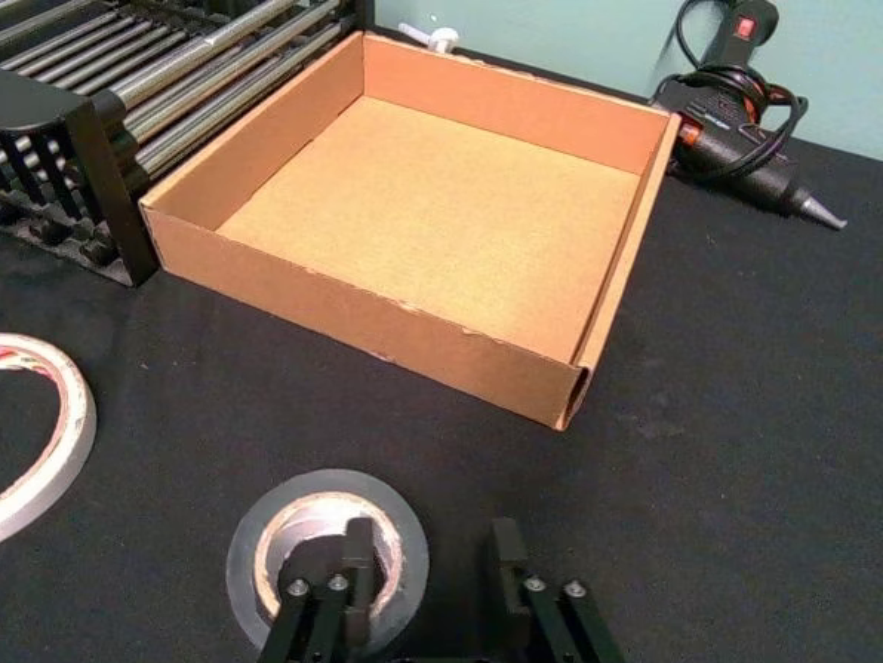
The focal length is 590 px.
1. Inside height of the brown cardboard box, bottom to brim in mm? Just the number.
37
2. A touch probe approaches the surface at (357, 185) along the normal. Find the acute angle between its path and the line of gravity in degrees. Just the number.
1
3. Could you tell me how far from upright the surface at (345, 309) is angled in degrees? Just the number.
1
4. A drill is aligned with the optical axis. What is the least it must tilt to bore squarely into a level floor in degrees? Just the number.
42
